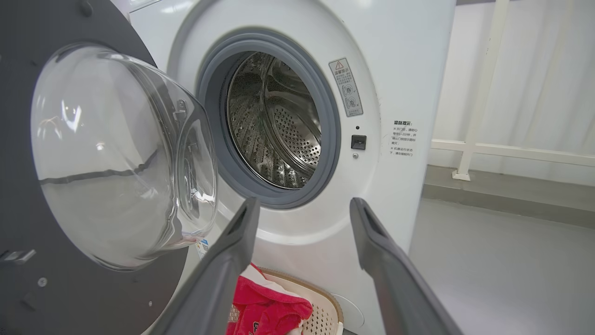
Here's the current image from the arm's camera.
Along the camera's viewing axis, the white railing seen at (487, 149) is 36 inches out.
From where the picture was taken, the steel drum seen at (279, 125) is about 30 inches away.
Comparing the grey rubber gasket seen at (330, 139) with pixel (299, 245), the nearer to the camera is the grey rubber gasket seen at (330, 139).
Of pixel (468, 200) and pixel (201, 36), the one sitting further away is pixel (468, 200).
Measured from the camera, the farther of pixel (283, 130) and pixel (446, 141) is pixel (446, 141).
